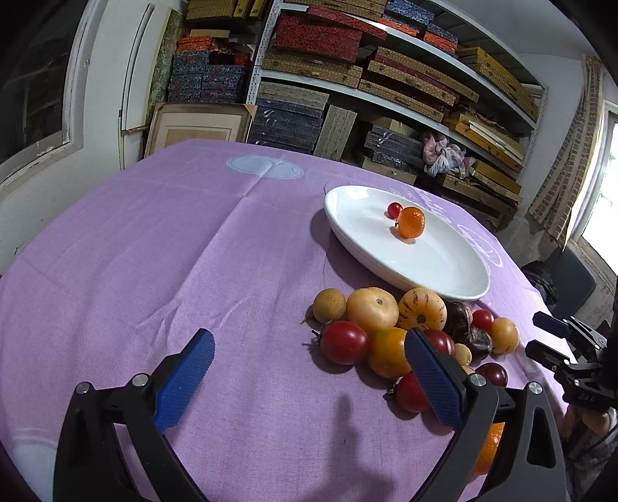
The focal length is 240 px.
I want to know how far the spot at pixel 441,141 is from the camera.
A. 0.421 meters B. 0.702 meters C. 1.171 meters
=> C
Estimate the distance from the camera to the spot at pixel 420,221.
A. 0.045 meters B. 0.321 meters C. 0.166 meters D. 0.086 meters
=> B
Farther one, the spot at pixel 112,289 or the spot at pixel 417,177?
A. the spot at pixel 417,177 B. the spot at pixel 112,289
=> A
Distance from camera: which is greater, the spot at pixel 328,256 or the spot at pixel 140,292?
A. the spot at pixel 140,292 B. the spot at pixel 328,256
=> B
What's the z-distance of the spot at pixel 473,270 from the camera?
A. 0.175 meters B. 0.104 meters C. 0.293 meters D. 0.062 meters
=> C
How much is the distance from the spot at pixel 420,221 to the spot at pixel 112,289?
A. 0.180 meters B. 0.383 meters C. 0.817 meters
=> B
